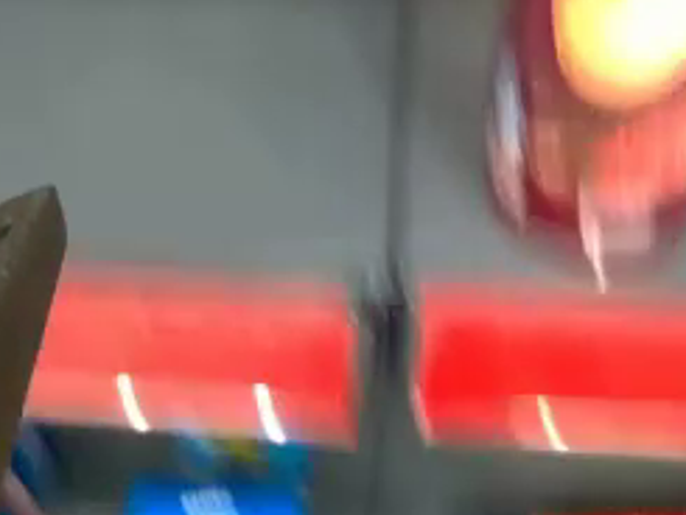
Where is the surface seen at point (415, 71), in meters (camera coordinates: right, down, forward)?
(0.027, -0.068, 0.331)

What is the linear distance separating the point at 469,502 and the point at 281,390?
16.74 inches

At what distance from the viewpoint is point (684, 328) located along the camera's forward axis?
265mm

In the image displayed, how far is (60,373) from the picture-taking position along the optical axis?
0.282 m

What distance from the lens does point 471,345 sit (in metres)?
0.272

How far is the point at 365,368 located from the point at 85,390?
0.286 feet

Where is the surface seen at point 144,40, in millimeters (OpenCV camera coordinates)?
(-74, -81, 341)

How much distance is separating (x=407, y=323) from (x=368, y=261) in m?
0.022

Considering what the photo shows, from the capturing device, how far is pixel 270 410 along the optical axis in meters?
0.284

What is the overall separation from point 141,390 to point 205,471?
0.316 m

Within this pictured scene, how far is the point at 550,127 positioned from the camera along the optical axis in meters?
0.239

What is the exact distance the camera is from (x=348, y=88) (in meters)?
0.325

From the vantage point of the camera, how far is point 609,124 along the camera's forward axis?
0.231 m

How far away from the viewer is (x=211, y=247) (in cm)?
27.8

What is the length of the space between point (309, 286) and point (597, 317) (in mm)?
85

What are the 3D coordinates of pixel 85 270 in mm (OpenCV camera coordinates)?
(-76, 4, 273)

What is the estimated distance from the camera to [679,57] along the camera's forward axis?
0.211 m
